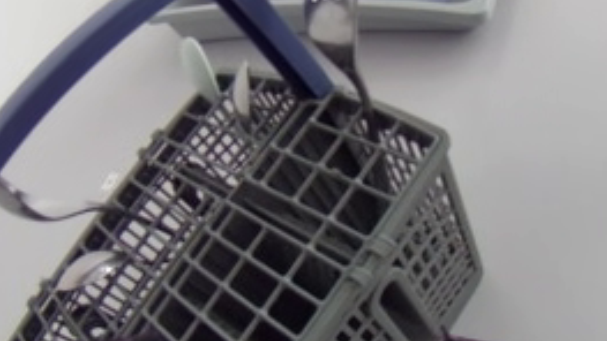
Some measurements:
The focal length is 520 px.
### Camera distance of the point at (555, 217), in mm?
approx. 275 mm

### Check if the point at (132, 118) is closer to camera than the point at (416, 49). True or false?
false

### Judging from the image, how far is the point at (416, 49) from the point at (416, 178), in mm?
approx. 244 mm

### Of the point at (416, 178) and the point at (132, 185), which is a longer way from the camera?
the point at (132, 185)

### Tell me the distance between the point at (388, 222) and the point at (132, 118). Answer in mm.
approx. 416 mm

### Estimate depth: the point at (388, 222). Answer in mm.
approx. 180 mm

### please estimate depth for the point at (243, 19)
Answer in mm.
approx. 200 mm

